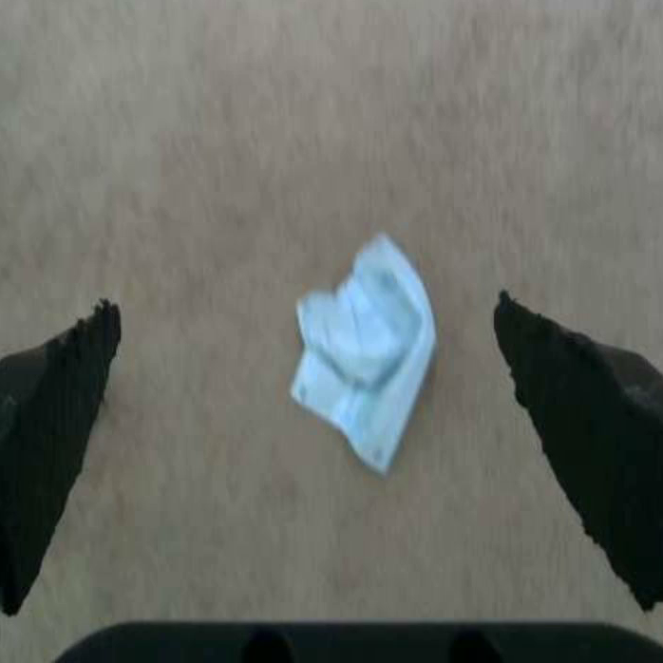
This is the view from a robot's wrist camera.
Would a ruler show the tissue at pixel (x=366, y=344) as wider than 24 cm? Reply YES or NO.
NO

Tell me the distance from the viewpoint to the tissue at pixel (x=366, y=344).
The tissue at pixel (x=366, y=344) lies at roughly 13.4 in from the camera.

